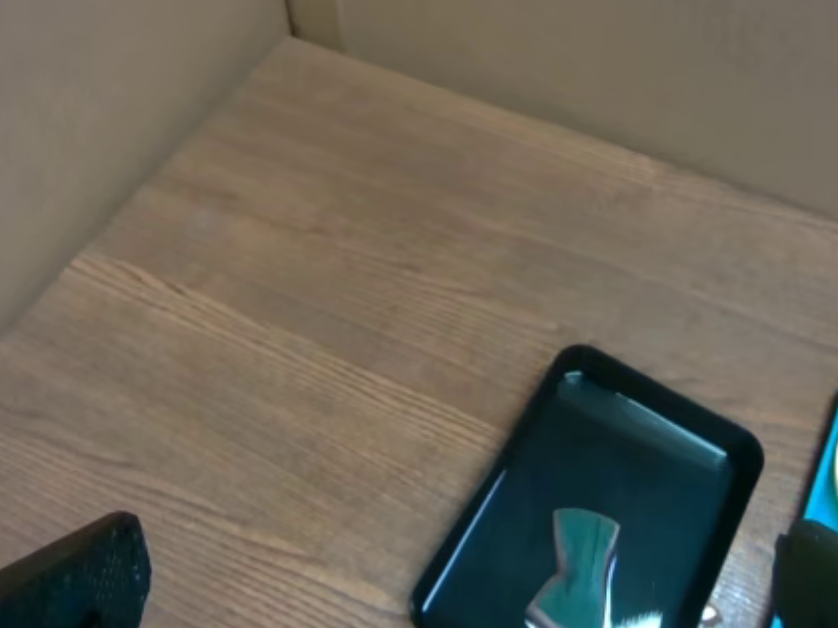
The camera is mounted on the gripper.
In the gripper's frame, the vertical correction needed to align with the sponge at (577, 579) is 33 centimeters down.
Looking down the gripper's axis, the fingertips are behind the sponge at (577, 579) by 29 centimeters.
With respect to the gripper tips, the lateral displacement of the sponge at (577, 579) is 9 centimeters right.
